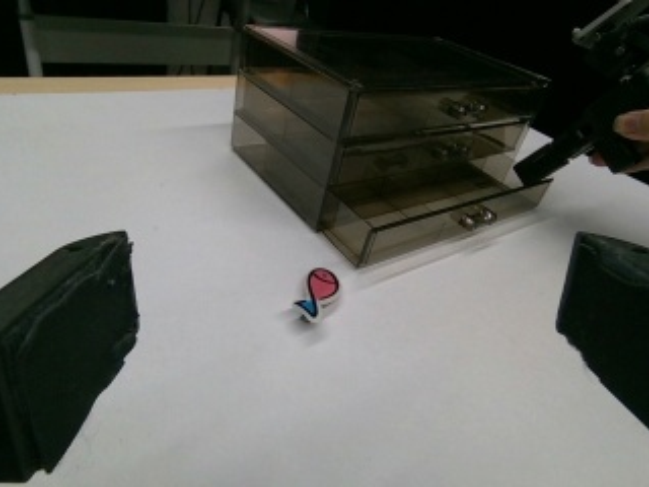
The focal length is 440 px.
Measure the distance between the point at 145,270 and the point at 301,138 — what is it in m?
0.134

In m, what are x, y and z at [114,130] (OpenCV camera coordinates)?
(-0.179, -0.096, 0.370)

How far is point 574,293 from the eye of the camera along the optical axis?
90mm

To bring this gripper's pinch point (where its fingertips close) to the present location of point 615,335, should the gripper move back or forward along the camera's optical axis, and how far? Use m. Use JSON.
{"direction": "back", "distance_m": 0.033}

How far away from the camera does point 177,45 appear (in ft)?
5.225

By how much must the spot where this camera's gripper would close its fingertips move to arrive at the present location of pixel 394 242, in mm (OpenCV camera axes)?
(40, -8, 189)

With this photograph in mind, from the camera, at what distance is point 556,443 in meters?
0.213

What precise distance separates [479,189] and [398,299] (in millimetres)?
198

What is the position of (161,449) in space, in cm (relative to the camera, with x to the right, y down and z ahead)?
(-6.4, 8.1, 17.1)

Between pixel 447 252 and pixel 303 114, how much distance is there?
0.474ft

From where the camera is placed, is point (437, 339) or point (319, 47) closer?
point (437, 339)

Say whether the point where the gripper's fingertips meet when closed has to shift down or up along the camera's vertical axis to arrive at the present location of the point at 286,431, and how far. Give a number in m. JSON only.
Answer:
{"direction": "down", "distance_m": 0.073}

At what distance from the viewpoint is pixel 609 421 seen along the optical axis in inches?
9.15

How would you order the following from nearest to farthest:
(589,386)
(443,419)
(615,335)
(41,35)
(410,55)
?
1. (615,335)
2. (443,419)
3. (589,386)
4. (410,55)
5. (41,35)

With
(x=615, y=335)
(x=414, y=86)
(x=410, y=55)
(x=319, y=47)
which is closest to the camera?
(x=615, y=335)

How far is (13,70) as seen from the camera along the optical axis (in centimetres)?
160.3

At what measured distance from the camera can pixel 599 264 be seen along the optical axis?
0.272 ft

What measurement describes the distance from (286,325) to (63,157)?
0.221 metres

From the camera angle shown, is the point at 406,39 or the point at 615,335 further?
the point at 406,39

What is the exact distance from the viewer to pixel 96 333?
75mm

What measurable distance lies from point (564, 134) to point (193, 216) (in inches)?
11.88

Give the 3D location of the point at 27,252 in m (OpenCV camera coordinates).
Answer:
(-0.164, 0.005, 0.238)

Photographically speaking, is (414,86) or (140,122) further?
(140,122)

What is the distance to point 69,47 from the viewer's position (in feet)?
4.800

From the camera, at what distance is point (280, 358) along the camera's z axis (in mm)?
219

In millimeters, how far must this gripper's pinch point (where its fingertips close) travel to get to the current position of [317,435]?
108

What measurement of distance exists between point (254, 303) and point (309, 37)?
0.697 feet
